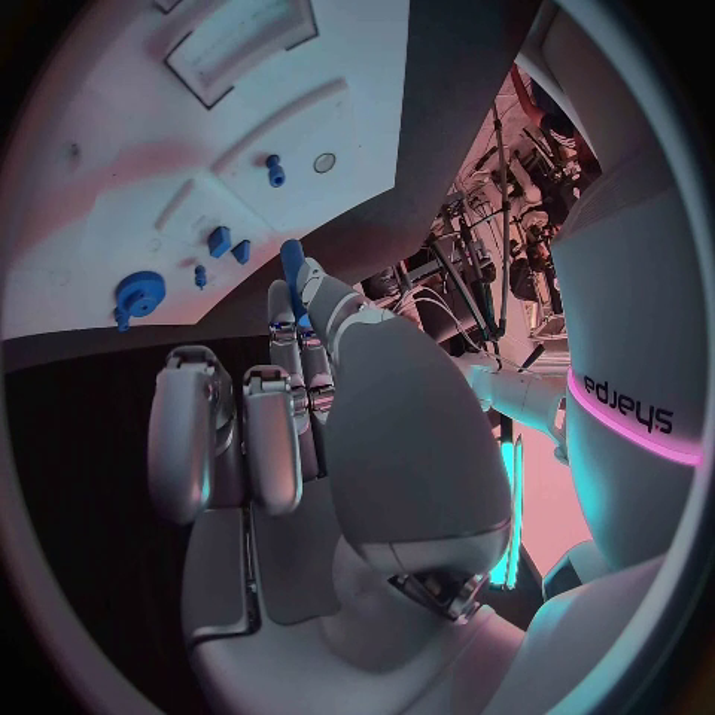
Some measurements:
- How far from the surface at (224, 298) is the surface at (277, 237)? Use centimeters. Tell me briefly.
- Approximately 15.6 cm.
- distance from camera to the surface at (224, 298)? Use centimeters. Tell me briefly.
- Depth: 30.8 cm.
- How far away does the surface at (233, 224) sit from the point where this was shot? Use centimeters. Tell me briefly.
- 16.3 cm.
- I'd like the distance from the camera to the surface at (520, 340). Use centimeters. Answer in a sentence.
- The surface at (520, 340) sits about 261.7 cm away.
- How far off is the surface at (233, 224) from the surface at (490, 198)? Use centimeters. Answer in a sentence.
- They're about 301.4 cm apart.
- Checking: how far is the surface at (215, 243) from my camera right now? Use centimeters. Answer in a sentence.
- Its depth is about 15.7 cm.
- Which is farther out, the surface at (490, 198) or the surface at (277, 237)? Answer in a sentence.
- The more distant is the surface at (490, 198).
